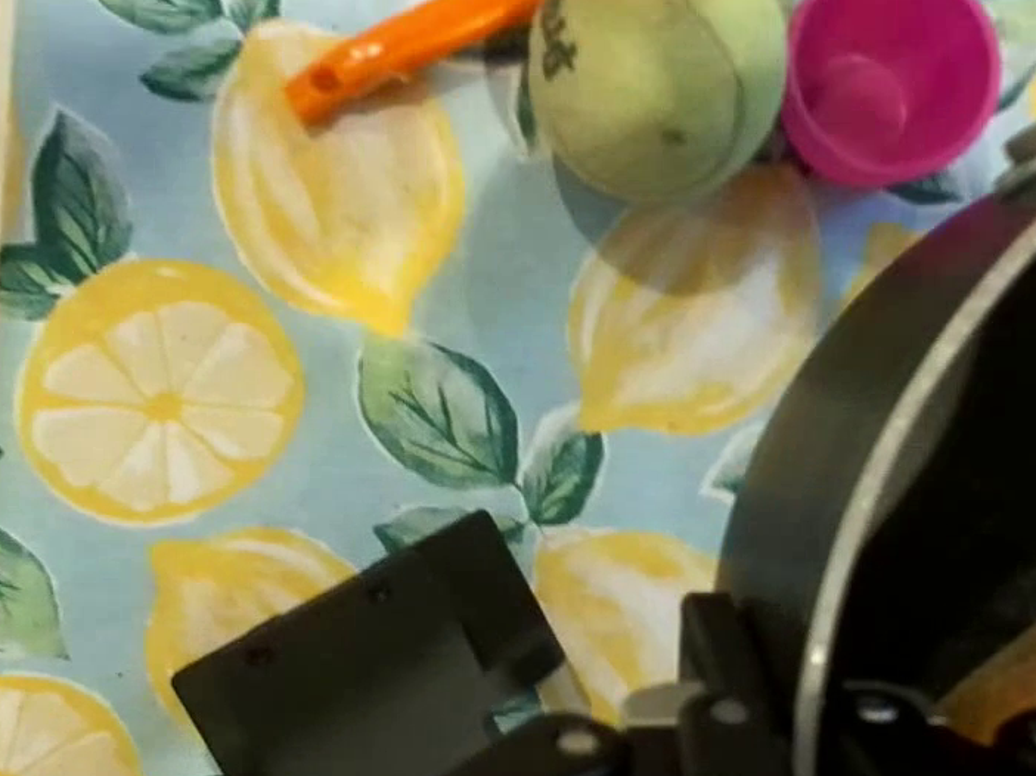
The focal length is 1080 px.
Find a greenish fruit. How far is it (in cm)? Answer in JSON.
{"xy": [658, 64], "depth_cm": 25.5}
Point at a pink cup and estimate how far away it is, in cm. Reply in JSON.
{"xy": [895, 68], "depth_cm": 31.5}
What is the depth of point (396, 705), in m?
0.271
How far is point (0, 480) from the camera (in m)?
0.308
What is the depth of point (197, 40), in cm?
30.8
